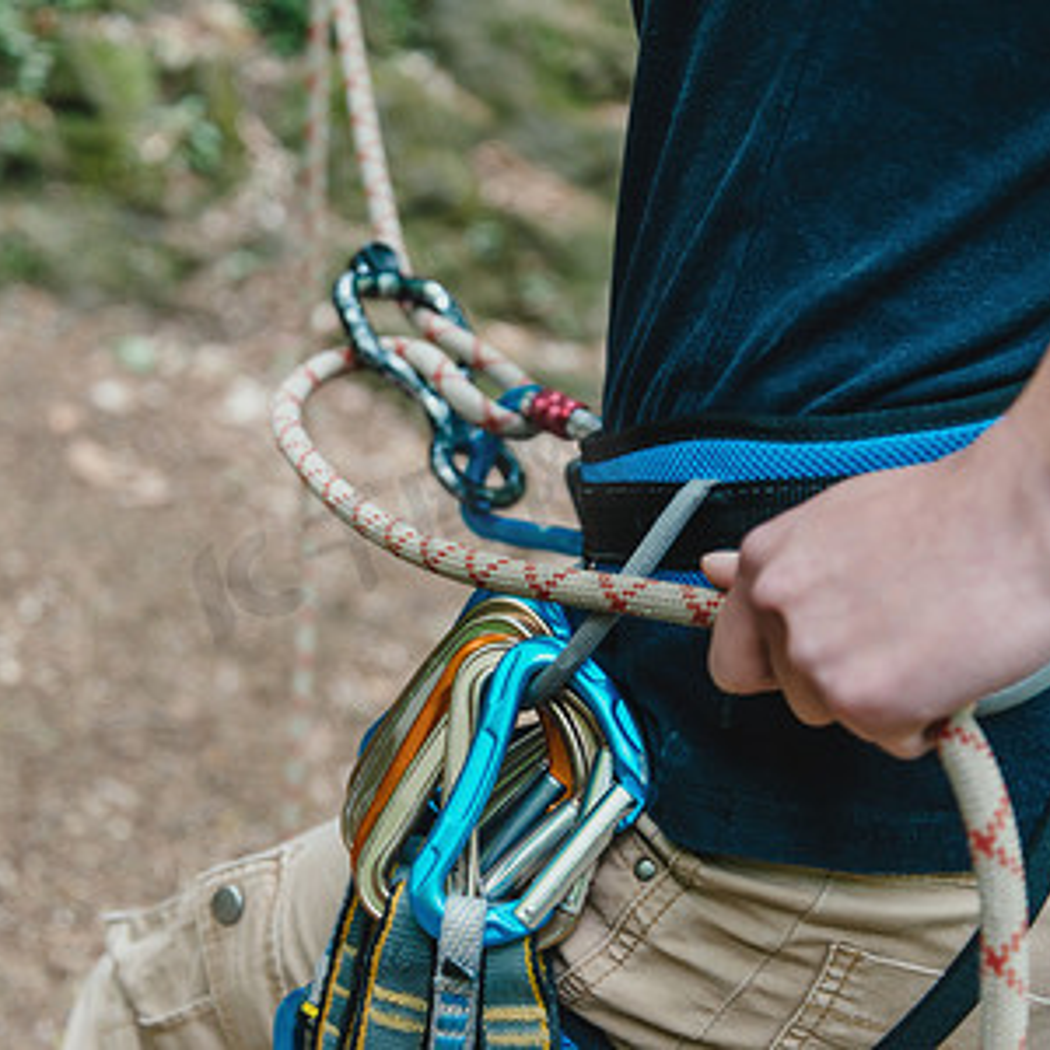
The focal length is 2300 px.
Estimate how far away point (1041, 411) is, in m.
0.563
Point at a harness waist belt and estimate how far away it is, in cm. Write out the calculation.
Location: (747, 470)
Edges: (575, 505), (1002, 404)
Size in the image = √((1002 - 575)² + (505 - 404)²) = 439 px
Physical size ≈ 13.2 cm
Distance = focal length · physical size / size in the image = 2300 · 13.2 / 439 = 69.2 cm
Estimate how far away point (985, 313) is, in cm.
67.4
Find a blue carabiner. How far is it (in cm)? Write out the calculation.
Location: (488, 771)
Edges: (425, 929), (589, 663)
Size in the image = √((589 - 425)² + (929 - 663)²) = 312 px
Physical size ≈ 10.0 cm
Distance = focal length · physical size / size in the image = 2300 · 10.0 / 312 = 73.7 cm
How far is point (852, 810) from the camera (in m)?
0.694
